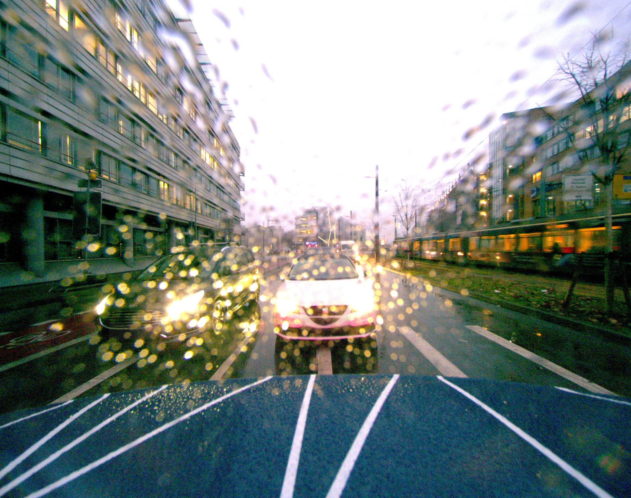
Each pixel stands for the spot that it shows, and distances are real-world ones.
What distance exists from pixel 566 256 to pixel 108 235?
88.5 ft

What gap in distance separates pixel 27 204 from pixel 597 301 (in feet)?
71.1

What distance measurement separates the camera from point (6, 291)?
379 inches

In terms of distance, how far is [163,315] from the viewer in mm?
3545

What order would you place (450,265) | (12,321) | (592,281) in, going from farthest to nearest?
(450,265), (592,281), (12,321)

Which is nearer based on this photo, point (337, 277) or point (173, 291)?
point (173, 291)

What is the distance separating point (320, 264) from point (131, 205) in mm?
16796

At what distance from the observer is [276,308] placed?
402 centimetres

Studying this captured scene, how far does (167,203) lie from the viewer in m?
20.7

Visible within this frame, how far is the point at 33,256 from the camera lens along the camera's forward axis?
10.8m

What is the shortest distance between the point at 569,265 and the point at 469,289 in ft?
27.3

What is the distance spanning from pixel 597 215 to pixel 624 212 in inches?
39.2

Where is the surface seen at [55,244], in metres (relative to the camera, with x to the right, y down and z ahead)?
(-13.34, -0.24, 12.54)

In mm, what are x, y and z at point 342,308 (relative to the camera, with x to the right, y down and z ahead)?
(412, 916, 3807)

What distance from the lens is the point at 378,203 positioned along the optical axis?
24167mm

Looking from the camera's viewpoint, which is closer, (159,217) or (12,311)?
(12,311)

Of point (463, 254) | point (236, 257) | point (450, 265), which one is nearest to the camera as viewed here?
point (236, 257)

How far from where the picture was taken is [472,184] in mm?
69444

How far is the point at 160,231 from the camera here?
21.6 meters

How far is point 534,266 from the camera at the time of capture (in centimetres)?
1466

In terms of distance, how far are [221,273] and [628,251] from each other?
1598 centimetres

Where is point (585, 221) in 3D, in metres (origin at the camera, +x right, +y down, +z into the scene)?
(12.91, -1.29, 11.92)

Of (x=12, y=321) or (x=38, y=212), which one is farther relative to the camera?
(x=38, y=212)
